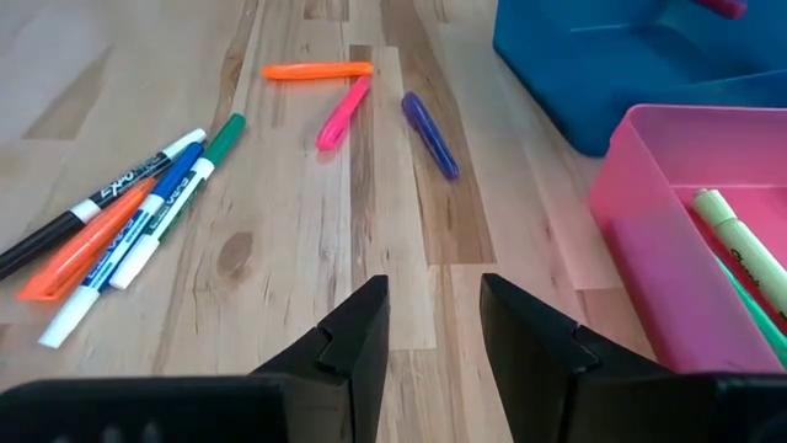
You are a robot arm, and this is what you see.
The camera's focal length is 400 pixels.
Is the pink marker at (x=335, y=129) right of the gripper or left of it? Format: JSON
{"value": "left"}
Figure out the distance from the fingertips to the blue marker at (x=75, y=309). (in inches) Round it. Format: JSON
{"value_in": 7}
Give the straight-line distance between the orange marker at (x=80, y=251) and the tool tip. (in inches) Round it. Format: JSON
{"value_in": 8}
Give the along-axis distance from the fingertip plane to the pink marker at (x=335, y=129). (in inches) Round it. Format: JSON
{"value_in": 8}
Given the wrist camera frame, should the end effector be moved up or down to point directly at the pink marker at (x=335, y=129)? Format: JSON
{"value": "up"}
